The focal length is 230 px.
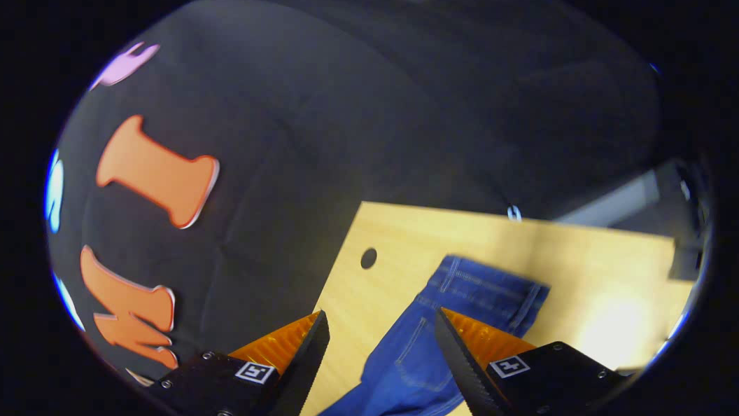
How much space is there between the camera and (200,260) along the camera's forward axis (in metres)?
0.412

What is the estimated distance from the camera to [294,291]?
581 mm

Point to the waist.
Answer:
(492, 284)

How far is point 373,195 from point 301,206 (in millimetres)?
237

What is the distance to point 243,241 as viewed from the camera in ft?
1.599

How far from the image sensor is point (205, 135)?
0.399 metres

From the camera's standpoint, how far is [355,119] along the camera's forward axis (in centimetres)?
55.3

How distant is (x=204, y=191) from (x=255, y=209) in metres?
0.141

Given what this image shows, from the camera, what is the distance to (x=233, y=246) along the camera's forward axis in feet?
1.540

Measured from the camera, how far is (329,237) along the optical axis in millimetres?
645

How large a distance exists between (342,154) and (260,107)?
0.920 ft

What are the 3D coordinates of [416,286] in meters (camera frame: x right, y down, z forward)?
(0.081, 0.151, 0.357)

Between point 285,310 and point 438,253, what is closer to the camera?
point 438,253

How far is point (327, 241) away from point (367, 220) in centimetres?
15.3

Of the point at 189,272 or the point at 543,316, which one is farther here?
the point at 189,272

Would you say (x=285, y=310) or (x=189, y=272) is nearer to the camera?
(x=189, y=272)

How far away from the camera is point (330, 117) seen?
1.809ft

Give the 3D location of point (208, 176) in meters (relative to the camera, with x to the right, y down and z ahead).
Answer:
(-0.374, -0.088, 0.419)

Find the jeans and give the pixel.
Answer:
[429, 354]
